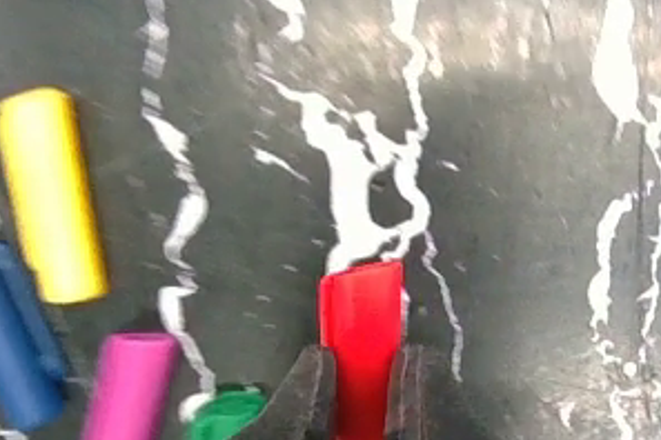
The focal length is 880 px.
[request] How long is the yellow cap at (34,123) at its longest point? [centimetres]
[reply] 4 centimeters.
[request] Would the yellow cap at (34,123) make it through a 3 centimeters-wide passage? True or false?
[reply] True.
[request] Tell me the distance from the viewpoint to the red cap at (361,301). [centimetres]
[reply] 14 centimeters.
